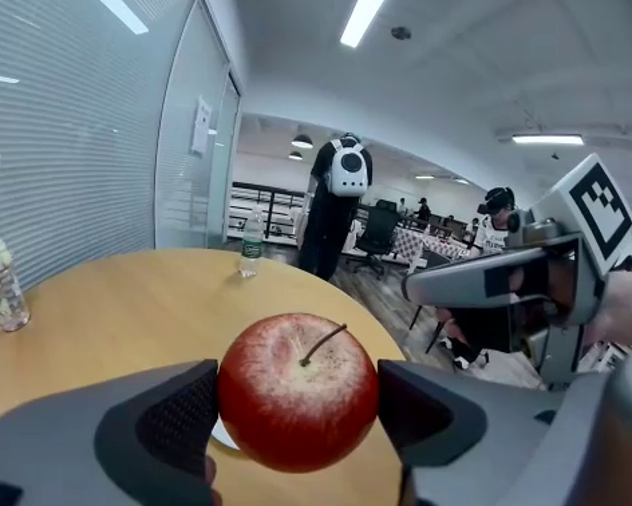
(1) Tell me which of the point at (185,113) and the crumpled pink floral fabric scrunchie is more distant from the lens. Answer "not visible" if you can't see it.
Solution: not visible
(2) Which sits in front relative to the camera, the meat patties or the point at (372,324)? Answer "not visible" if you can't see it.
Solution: not visible
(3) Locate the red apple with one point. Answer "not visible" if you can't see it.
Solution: (299,391)
